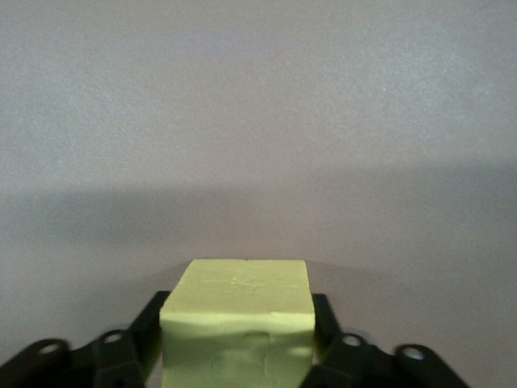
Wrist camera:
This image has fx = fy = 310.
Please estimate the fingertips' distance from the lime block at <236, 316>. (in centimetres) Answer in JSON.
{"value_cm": 5.1}
